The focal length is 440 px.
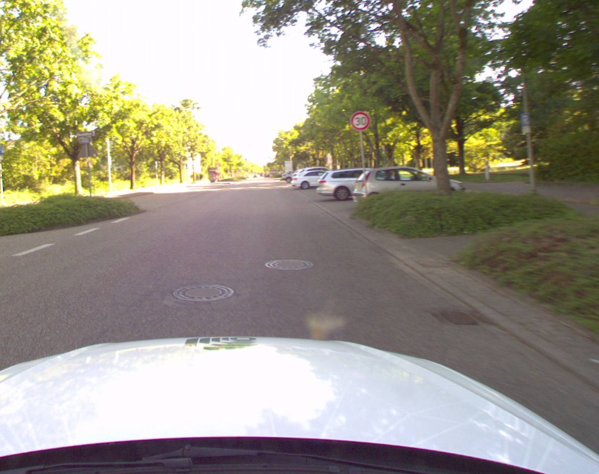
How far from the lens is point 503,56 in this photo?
13370 millimetres

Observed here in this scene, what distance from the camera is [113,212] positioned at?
621 inches

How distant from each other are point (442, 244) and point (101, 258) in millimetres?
6370

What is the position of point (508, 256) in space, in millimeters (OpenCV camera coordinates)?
(2463, 177, 6081)

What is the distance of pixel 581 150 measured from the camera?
19820 mm

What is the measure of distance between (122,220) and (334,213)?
7.48 meters

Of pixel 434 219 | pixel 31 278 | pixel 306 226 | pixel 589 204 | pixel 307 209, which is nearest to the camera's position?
pixel 31 278

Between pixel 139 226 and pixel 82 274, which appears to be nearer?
pixel 82 274

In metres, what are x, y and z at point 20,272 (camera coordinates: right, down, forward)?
(-4.67, 0.63, 6.70)

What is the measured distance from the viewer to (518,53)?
13414 mm

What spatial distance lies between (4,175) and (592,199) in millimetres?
29549

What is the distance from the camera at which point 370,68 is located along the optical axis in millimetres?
14777

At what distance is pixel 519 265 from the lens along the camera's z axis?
5.61 m

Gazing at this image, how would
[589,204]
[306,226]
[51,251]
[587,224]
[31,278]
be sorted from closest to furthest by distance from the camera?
[587,224], [31,278], [51,251], [306,226], [589,204]

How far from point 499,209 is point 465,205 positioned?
0.69 metres

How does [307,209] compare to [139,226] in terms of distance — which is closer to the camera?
[139,226]

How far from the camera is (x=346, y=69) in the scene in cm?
1383

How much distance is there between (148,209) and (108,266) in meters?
12.3

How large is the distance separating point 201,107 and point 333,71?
36.4 m

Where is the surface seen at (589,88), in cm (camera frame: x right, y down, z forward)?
(1101, -584, 1891)

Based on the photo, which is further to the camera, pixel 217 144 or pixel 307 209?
pixel 217 144

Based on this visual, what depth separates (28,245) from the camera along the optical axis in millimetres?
9796

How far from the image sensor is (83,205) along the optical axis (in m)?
14.8
